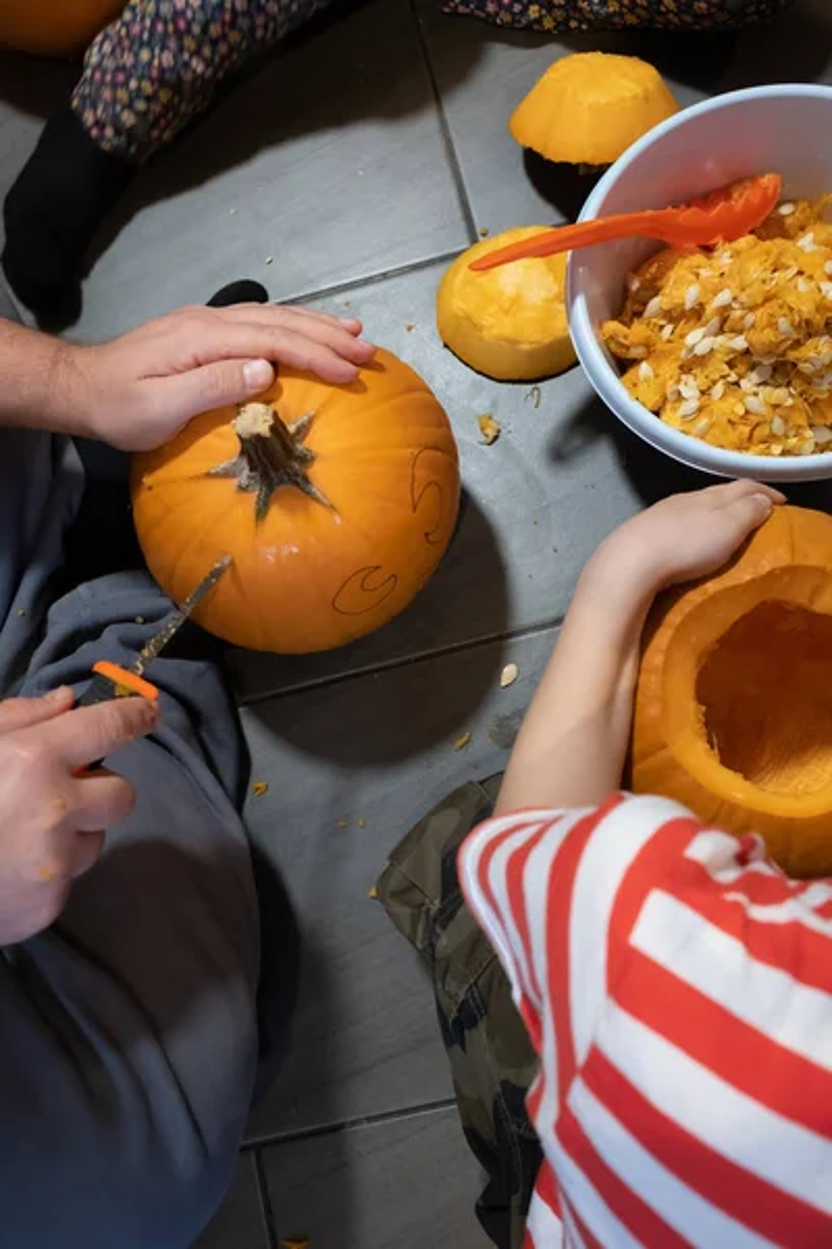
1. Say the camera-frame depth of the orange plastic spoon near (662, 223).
112.7 cm
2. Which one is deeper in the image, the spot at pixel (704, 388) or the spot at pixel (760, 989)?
the spot at pixel (704, 388)
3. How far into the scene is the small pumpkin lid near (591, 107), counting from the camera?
120.6 cm
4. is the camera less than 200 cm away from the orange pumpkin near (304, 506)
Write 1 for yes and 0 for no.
1
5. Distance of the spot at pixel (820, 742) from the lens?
108.0 cm
